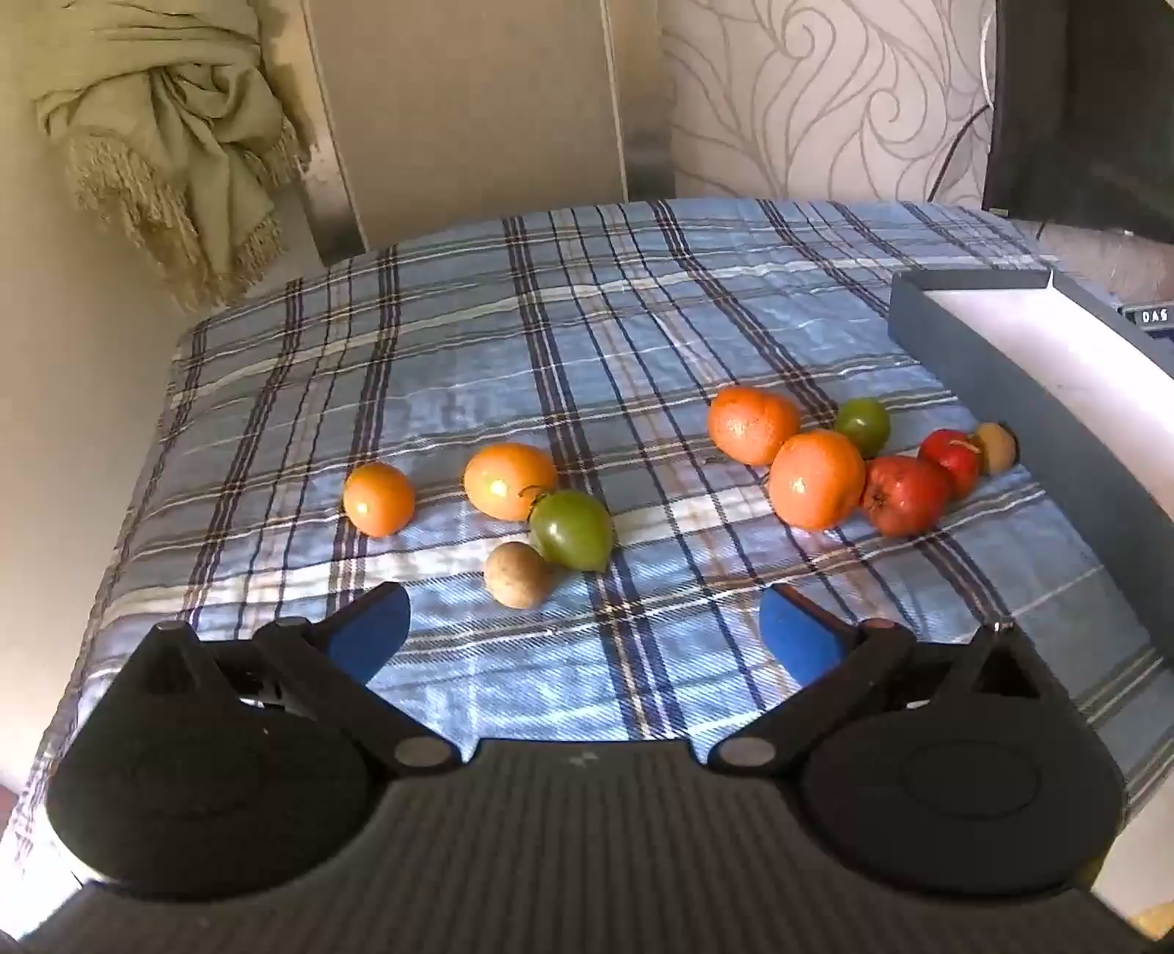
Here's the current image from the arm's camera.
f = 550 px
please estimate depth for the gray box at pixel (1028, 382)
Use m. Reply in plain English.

The estimated depth of the gray box at pixel (1028, 382) from the camera is 0.187 meters.

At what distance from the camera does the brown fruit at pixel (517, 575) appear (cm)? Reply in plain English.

The distance from the camera to the brown fruit at pixel (517, 575) is 18.4 centimeters.

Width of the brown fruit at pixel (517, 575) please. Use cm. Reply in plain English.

Width-wise, the brown fruit at pixel (517, 575) comes in at 2.6 centimeters.

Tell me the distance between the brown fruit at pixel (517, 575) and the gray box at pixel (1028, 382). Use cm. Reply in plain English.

The direct distance between the brown fruit at pixel (517, 575) and the gray box at pixel (1028, 382) works out to 23.6 centimeters.

